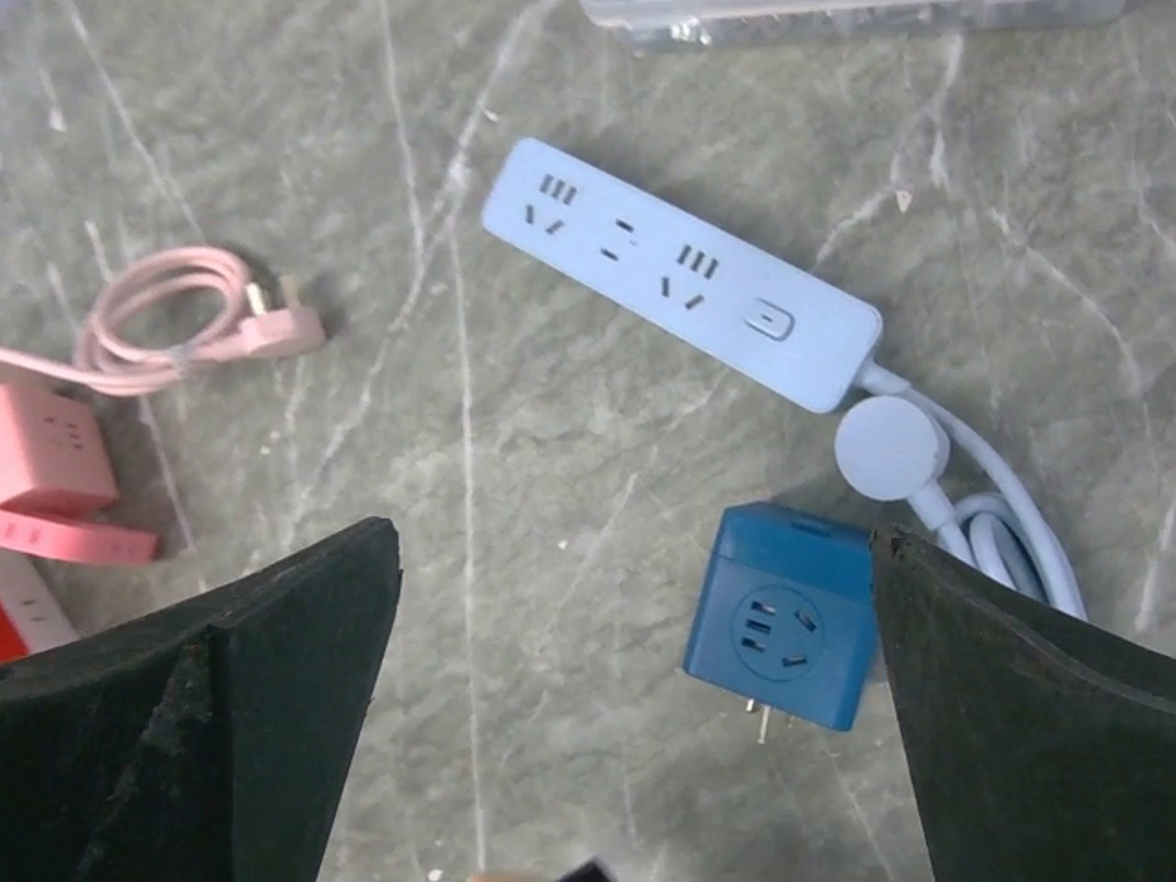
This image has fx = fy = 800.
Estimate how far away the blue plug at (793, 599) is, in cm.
26.4
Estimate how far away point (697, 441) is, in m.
0.335
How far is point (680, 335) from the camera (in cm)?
31.0
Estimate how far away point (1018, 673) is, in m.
0.086
